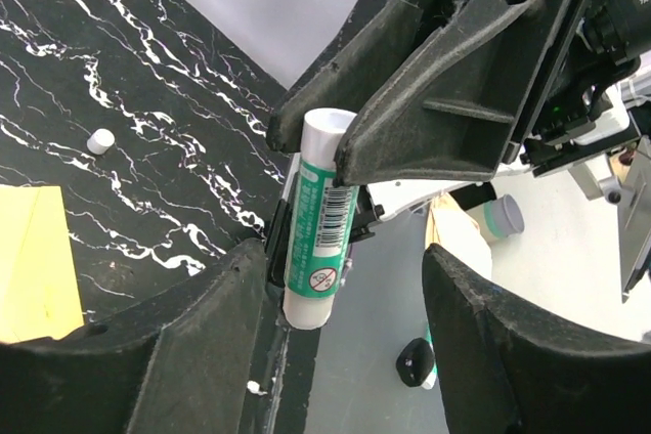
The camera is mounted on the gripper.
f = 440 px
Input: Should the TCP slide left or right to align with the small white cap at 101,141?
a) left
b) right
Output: a)
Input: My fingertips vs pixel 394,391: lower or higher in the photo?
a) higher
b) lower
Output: a)
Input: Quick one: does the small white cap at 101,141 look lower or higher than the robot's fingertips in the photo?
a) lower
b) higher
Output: b)
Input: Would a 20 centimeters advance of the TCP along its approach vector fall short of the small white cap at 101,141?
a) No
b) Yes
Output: b)
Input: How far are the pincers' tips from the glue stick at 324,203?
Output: 2.5 centimeters
